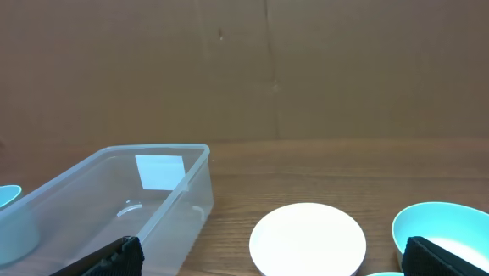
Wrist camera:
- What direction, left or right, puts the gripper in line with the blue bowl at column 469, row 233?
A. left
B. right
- B. right
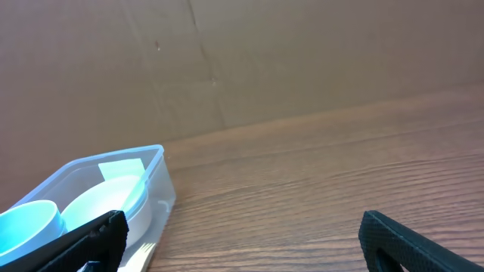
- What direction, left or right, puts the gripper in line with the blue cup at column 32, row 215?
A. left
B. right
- A. left
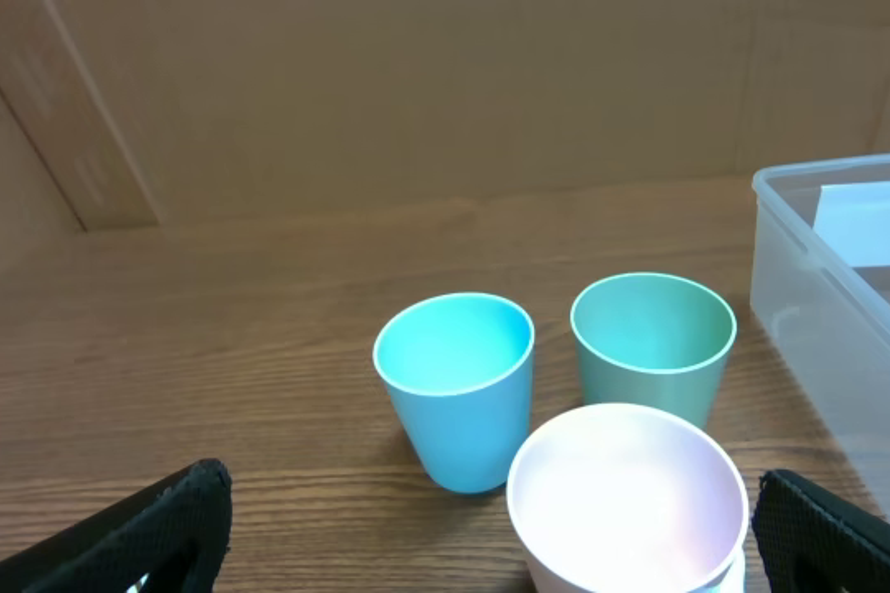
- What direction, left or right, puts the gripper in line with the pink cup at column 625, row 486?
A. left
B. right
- B. right
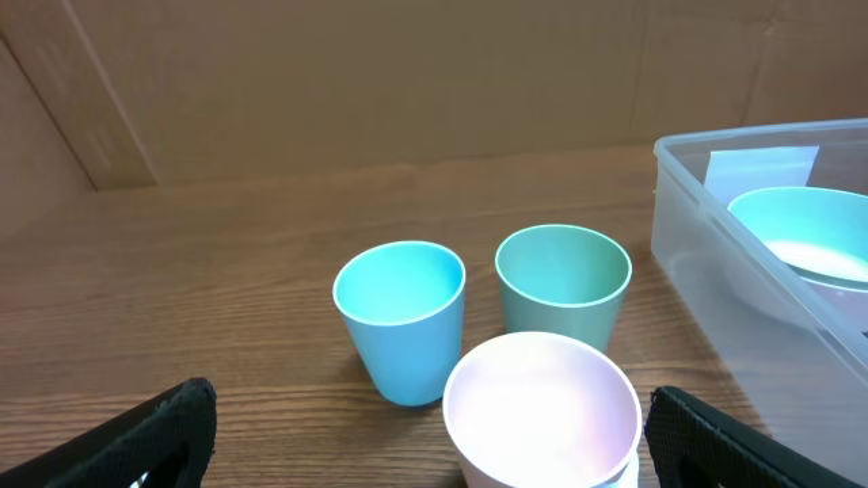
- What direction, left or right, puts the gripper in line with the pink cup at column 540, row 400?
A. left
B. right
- B. right
